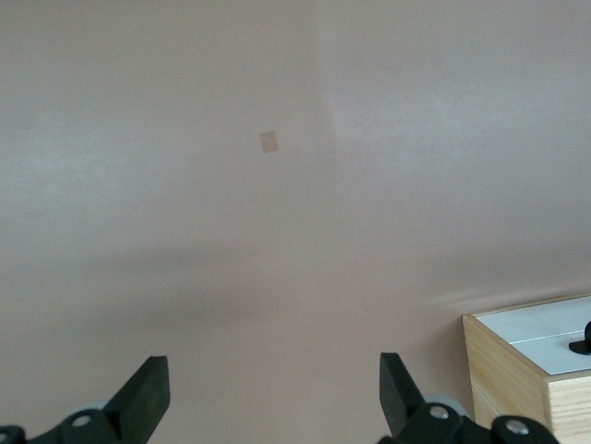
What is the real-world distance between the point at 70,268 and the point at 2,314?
138mm

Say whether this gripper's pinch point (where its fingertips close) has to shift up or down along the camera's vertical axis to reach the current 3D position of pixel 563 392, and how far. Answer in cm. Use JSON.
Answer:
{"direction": "down", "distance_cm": 11.7}

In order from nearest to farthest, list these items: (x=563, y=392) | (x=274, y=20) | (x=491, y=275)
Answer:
(x=563, y=392) → (x=274, y=20) → (x=491, y=275)

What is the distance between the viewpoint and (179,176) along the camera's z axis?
21.69 inches

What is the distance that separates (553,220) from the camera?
56.1cm

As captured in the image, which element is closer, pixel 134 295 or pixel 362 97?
pixel 362 97

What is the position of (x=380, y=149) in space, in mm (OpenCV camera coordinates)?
(126, -117, 547)

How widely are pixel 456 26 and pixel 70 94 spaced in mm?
587

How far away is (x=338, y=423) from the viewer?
0.597 metres

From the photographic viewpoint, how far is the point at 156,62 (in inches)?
20.91

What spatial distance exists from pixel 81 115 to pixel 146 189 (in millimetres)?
146

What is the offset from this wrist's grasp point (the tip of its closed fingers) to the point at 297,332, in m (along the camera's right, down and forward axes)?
(0.009, 0.110, 0.416)

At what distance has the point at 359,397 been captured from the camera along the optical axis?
593 mm

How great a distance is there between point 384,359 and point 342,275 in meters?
0.431

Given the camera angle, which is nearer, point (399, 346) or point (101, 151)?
point (101, 151)

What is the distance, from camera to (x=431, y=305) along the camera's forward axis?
1.890ft

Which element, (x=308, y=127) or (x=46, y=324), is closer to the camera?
(x=308, y=127)

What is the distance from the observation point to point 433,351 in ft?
1.918

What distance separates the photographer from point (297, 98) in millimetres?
538

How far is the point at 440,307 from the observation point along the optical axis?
57.7cm

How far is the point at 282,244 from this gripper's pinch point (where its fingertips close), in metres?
0.401

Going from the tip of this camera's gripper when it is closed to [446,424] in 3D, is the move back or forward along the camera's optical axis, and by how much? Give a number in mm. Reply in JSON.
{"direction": "back", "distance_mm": 66}

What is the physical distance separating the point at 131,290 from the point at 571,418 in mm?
602

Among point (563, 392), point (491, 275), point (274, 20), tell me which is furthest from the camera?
point (491, 275)

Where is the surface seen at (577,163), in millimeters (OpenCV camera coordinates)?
(434, -97, 551)

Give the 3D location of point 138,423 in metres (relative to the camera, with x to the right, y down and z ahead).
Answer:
(-0.056, 0.069, 0.124)

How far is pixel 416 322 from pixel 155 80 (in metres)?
0.555
